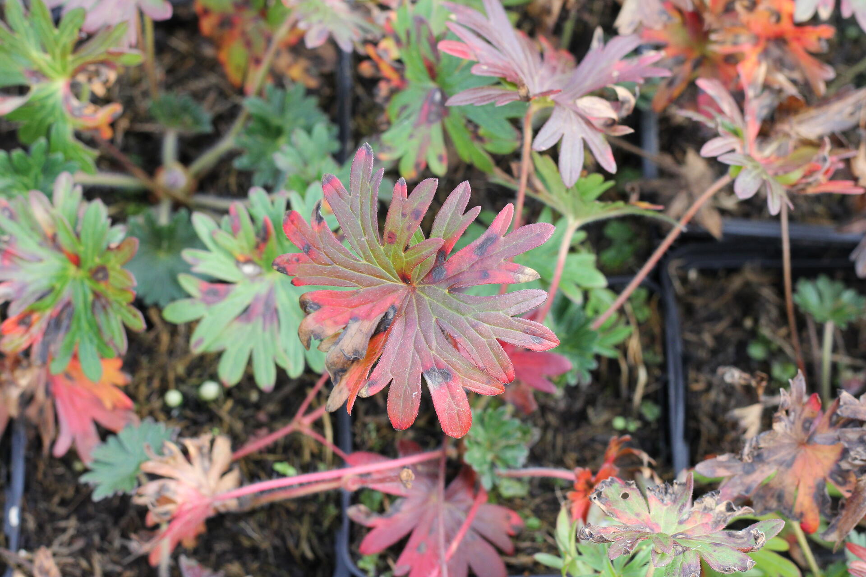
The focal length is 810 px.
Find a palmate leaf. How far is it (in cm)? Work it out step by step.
Pixel: (411, 298)
Endpoints: (292, 212), (510, 381)
Span in the image = √((510 - 292)² + (381 - 212)²) = 276 px
Real span ≈ 5.6 cm
Depth = focal length × real span / span in the image = 810 × 5.6 / 276 = 16.4 cm
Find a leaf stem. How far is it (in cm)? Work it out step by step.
Pixel: (327, 475)
Endpoints: (213, 499), (444, 452)
Span in the image = √((444 - 213)² + (499 - 452)²) = 236 px
Real span ≈ 5.7 cm
Depth = focal length × real span / span in the image = 810 × 5.7 / 236 = 19.6 cm
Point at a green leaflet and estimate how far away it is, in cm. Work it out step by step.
Pixel: (244, 294)
Endpoints: (236, 203), (261, 387)
Span in the image = √((261 - 236)² + (387 - 203)²) = 186 px
Real span ≈ 4.8 cm
Depth = focal length × real span / span in the image = 810 × 4.8 / 186 = 20.9 cm
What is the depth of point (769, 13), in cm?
22.4
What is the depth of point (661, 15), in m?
0.226
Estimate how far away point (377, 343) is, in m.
0.167
